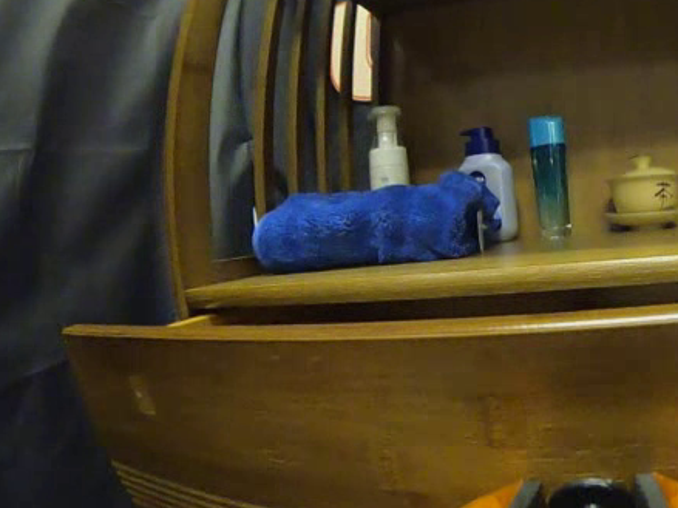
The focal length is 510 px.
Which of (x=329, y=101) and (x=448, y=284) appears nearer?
(x=448, y=284)

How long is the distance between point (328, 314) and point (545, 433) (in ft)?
0.622

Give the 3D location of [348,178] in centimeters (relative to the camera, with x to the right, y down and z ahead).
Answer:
(0.7, -9.7, 58.3)

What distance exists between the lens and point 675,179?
43.1 centimetres

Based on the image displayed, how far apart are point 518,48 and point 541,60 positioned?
1.50 inches

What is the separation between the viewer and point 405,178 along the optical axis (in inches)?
23.27

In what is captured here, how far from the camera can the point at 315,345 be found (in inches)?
7.42

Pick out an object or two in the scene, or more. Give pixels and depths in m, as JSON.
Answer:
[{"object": "small lidded cup", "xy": [646, 193], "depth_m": 0.441}, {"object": "slim teal bottle", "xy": [549, 176], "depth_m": 0.503}, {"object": "open countertop", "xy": [669, 255], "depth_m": 0.205}, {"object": "drawer", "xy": [607, 400], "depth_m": 0.134}, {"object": "blue towel", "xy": [372, 224], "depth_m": 0.366}, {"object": "white pump bottle", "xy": [386, 150], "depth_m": 0.588}]

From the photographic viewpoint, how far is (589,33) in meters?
0.535

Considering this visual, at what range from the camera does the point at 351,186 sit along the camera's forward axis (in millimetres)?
586

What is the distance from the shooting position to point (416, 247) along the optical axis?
36.1 centimetres

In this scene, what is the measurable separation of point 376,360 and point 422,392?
0.021 m

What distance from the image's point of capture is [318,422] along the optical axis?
7.49 inches

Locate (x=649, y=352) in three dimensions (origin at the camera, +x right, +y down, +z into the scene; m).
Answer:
(0.090, 0.035, 0.127)

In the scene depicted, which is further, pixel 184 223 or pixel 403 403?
pixel 184 223

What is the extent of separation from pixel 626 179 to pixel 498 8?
34.1cm

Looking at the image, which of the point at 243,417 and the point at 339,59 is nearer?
the point at 243,417

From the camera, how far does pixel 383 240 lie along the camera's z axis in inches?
14.42
